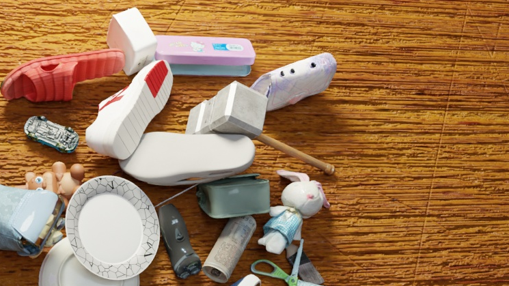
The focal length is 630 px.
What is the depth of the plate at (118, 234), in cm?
112.5
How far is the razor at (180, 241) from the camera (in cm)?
116.0
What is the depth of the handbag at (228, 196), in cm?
119.4
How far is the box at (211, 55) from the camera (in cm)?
130.3
